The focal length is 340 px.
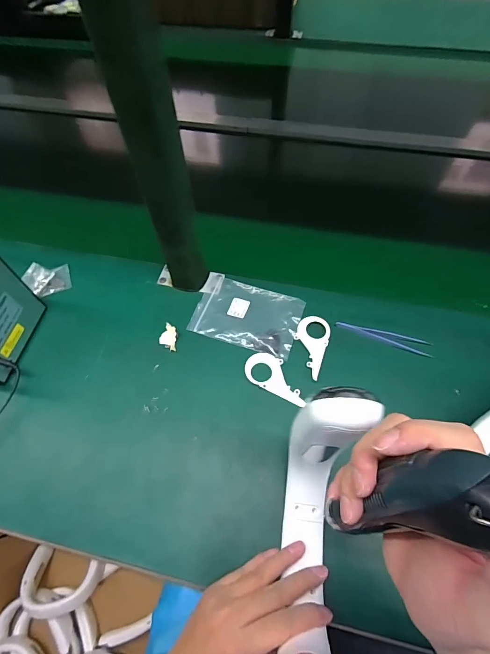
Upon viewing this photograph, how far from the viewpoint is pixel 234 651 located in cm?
26.8

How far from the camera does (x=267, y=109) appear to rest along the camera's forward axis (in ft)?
3.77

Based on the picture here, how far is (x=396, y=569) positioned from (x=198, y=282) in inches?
16.19

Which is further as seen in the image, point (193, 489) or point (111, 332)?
point (111, 332)

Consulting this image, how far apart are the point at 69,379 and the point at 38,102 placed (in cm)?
233.7

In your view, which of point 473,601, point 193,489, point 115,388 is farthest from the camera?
point 115,388

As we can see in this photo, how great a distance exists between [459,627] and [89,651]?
3.543ft

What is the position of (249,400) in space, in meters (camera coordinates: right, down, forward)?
(0.006, 0.092, 0.427)

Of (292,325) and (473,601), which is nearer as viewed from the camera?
(473,601)

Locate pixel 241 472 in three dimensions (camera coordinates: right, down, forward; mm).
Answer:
(-3, 165, 388)

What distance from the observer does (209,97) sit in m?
1.19

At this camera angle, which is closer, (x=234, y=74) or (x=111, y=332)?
(x=111, y=332)

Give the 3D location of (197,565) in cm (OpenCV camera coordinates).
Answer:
(-4.8, 23.8, 34.1)

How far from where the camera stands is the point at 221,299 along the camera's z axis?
20.13 inches

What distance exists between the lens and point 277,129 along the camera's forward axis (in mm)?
1235

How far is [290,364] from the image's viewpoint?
456mm

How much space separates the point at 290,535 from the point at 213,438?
0.429ft

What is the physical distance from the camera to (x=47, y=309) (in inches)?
20.20

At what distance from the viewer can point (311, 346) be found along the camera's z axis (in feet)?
1.53

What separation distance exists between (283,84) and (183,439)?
1.18m

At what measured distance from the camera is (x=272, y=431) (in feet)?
1.33

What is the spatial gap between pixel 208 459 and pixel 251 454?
0.164ft

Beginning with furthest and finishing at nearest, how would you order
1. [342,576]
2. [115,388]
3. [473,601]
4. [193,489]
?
1. [115,388]
2. [193,489]
3. [342,576]
4. [473,601]
